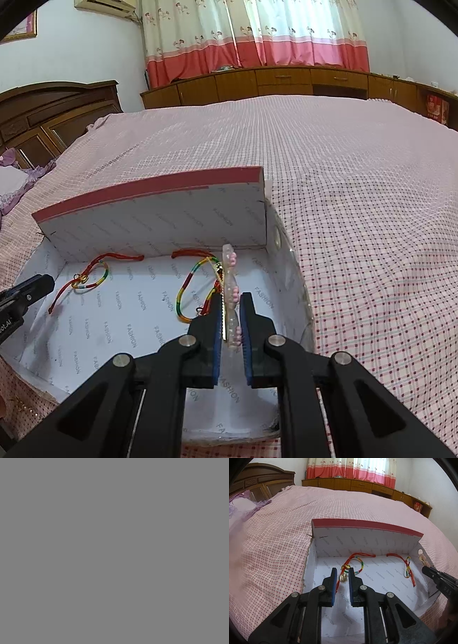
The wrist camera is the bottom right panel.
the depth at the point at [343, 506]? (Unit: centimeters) approximately 44.1 cm
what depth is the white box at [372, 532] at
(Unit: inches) approximately 6.2 in
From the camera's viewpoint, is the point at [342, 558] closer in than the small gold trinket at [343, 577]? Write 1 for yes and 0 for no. 0
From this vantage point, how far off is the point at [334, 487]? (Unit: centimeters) approximately 162.4 cm
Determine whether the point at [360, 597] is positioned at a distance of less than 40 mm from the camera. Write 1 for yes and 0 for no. 0
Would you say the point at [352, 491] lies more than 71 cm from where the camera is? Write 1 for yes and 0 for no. 1
